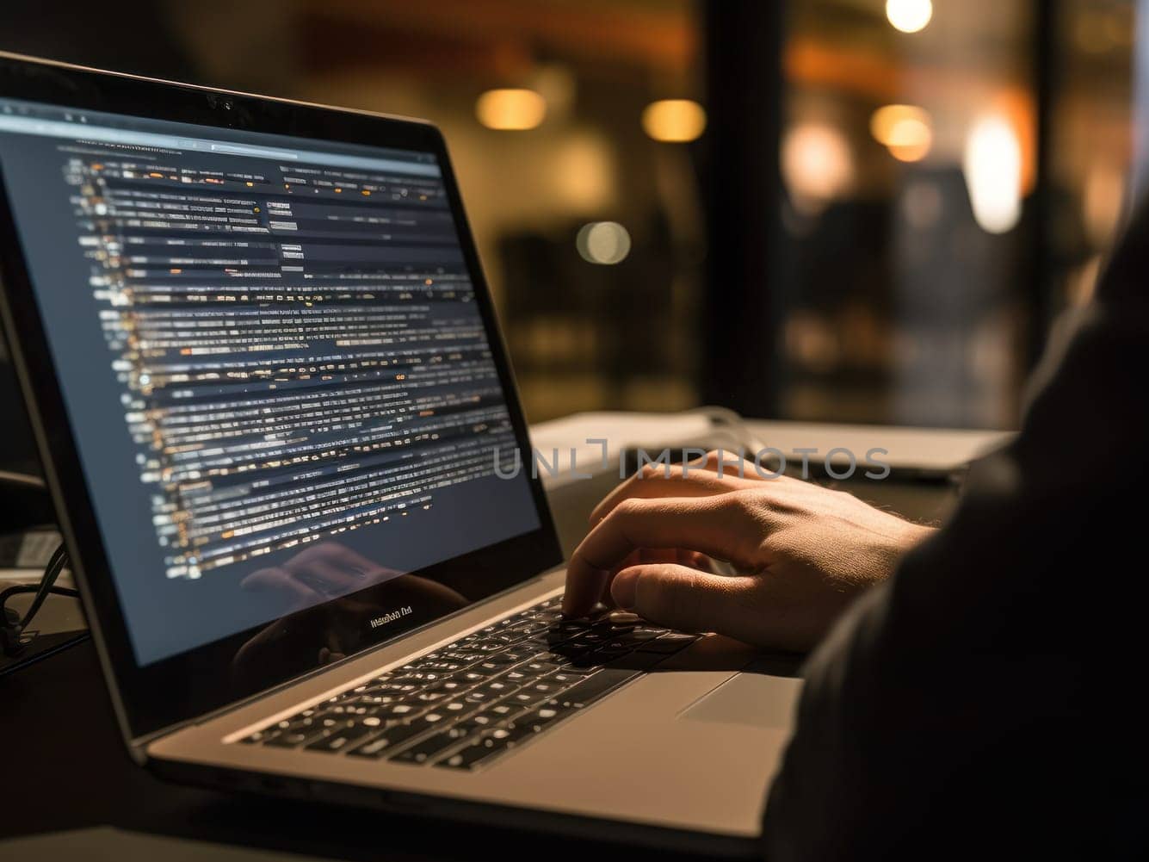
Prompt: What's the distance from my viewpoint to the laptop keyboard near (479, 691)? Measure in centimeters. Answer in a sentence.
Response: The laptop keyboard near (479, 691) sits 76.1 centimeters from the camera.

